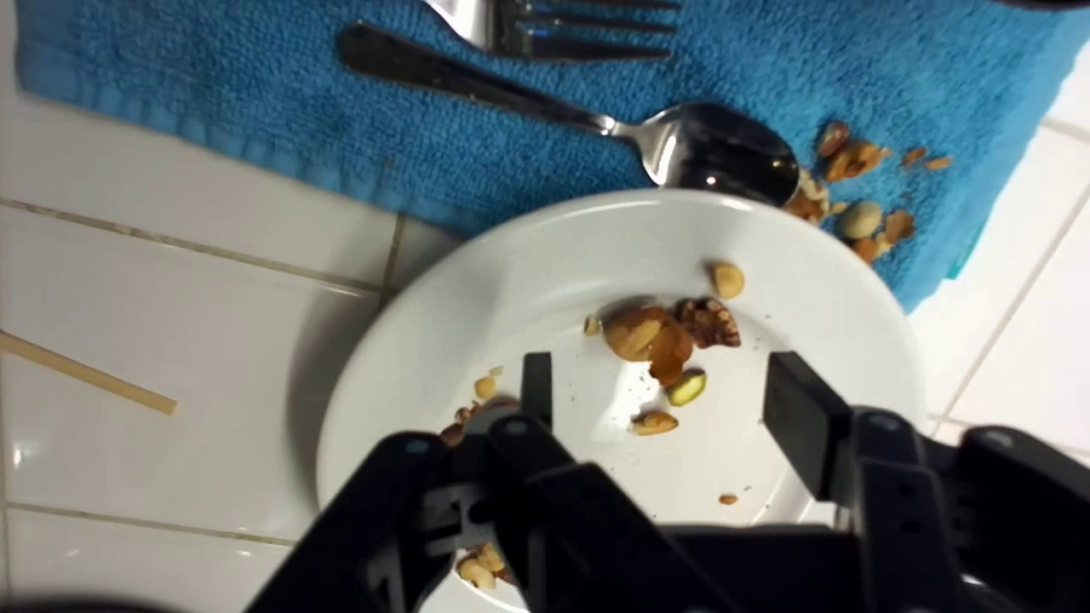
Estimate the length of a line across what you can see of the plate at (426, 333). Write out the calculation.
True size ≈ 18.9 cm
Edges: (360, 342), (919, 367)
Apparent size = √((919 - 360)² + (367 - 342)²) = 560 px
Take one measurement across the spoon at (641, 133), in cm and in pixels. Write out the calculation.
True size ≈ 13.5 cm
Edges: (350, 68), (801, 170)
Apparent size = √((801 - 350)² + (170 - 68)²) = 462 px
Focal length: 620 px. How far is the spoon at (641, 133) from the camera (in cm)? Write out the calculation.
Distance = focal length · true size / apparent size = 620 · 13.5 / 462 = 18.1 cm
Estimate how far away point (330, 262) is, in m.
0.19
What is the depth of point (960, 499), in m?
0.11
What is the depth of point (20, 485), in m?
0.21
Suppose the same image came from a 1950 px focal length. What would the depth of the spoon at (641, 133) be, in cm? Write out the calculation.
Distance = focal length · true size / apparent size = 1950 · 13.5 / 462 = 57.0 cm
